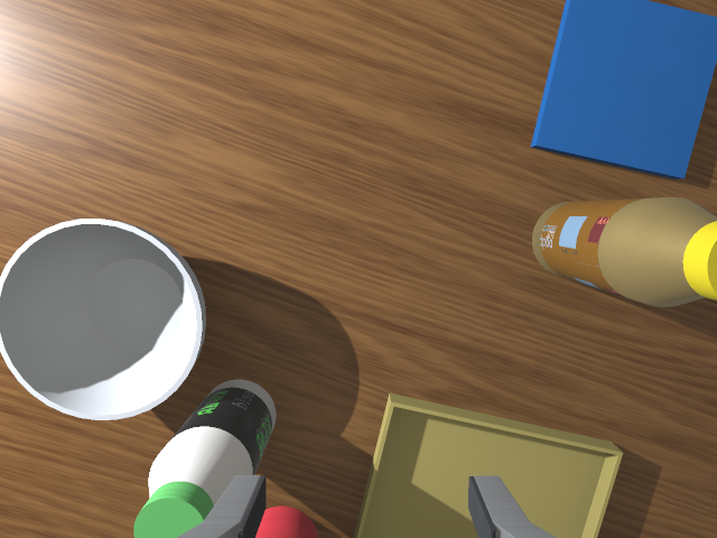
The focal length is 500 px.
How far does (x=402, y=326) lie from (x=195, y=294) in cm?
13.0

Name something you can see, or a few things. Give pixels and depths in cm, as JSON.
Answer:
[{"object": "bottle", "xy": [206, 458], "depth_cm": 23.6}, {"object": "tile", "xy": [629, 84], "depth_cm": 29.5}, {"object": "bowl", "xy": [99, 318], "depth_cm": 31.9}, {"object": "tray", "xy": [478, 443], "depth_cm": 32.9}]

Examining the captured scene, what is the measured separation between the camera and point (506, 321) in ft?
1.056

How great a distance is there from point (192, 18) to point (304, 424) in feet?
0.863

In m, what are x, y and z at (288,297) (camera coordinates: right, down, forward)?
(-0.045, 0.018, 0.321)

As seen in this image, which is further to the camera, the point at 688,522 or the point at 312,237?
the point at 688,522

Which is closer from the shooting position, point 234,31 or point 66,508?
point 234,31

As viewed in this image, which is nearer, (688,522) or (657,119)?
(657,119)

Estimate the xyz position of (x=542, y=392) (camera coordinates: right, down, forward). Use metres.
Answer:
(0.123, 0.083, 0.328)

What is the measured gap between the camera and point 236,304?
0.322 meters

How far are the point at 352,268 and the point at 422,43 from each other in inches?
5.72

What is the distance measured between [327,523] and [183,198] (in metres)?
0.236

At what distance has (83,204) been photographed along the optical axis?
0.315 meters

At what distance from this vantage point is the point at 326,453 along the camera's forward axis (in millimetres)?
333

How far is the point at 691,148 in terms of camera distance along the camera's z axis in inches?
11.78

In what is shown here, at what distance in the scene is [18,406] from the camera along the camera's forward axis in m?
0.330

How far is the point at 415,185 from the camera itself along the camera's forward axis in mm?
312

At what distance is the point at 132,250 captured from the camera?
0.308m
